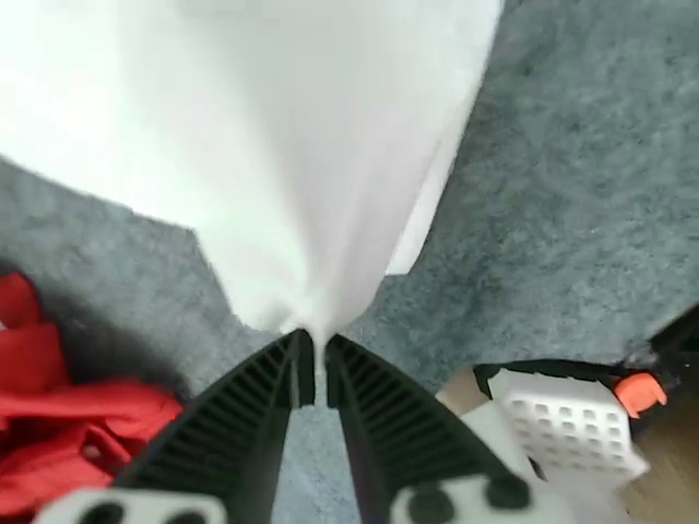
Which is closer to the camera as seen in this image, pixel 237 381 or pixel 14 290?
pixel 237 381

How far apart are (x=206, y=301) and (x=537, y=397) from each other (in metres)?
0.142

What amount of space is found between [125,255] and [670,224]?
21.0 centimetres

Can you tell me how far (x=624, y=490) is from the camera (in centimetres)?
23.3

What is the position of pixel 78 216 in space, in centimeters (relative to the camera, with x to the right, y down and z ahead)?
(-9.8, -1.7, 17.9)

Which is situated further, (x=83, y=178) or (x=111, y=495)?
(x=83, y=178)

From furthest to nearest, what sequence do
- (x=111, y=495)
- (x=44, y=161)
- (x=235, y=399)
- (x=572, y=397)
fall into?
(x=572, y=397), (x=44, y=161), (x=235, y=399), (x=111, y=495)

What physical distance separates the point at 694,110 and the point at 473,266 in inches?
3.69

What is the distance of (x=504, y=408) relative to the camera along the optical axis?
0.211 meters

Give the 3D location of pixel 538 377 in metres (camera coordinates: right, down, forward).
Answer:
(0.084, 0.050, 0.217)

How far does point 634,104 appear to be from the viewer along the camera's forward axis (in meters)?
0.171

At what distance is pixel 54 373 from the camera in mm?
183

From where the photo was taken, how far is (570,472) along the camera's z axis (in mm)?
224

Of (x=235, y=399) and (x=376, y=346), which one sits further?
(x=376, y=346)

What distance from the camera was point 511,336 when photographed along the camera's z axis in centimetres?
21.2

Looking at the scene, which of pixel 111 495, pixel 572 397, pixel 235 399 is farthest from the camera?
pixel 572 397

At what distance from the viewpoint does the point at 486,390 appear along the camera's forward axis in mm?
222

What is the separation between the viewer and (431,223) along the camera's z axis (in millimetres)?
187

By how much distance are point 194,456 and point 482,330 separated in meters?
0.150

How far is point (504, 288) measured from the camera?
20.2cm

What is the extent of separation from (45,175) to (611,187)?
0.665ft

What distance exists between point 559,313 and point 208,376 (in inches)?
5.99

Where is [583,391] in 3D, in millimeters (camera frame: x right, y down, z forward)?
(102, 55, 214)
